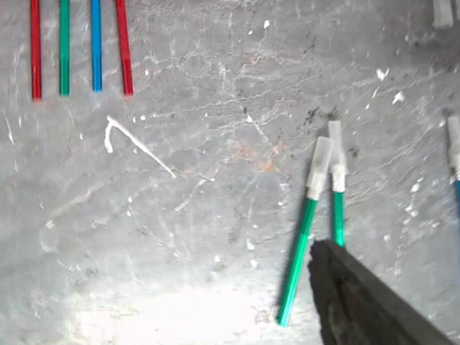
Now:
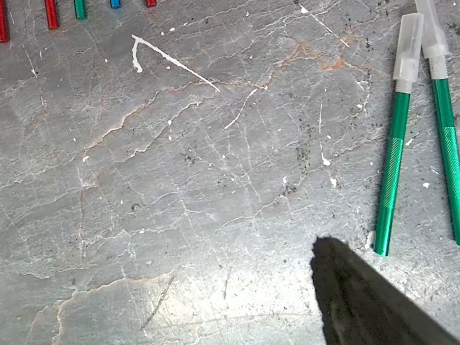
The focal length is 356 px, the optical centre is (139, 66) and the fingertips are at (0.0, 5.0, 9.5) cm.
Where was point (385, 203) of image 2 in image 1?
[288, 283]
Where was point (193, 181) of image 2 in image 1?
[143, 254]
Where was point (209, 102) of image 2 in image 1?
[165, 186]
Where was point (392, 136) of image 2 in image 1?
[300, 231]
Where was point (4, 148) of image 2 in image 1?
out of view
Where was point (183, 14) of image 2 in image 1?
[154, 106]
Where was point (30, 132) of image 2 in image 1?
out of view
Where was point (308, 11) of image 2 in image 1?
[252, 120]
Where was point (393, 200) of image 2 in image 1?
[294, 282]
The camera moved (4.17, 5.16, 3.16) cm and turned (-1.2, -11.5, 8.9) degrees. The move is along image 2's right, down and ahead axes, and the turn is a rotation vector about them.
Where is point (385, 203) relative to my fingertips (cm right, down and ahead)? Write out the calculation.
In image 1: (288, 283)
Lens distortion: small, but non-square pixels can throw off triangulation
Estimated depth ≈ 21.7 cm
Right of the camera ≈ 15.0 cm
Down from the camera ≈ 7.8 cm
From the fingertips = (right, down, depth) − fingertips = (15.0, 7.8, 21.7) − (0.0, 5.0, 9.5) = (15.0, 2.8, 12.2) cm
Between the fingers? no
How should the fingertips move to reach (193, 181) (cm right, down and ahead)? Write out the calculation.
In image 1: (143, 254)
Lens distortion: small, but non-square pixels can throw off triangulation
Estimated depth ≈ 23.6 cm
Right of the camera ≈ 3.6 cm
Down from the camera ≈ 7.1 cm
From the fingertips = (right, down, depth) − fingertips = (3.6, 7.1, 23.6) − (0.0, 5.0, 9.5) = (3.6, 2.1, 14.1) cm
Between the fingers? no
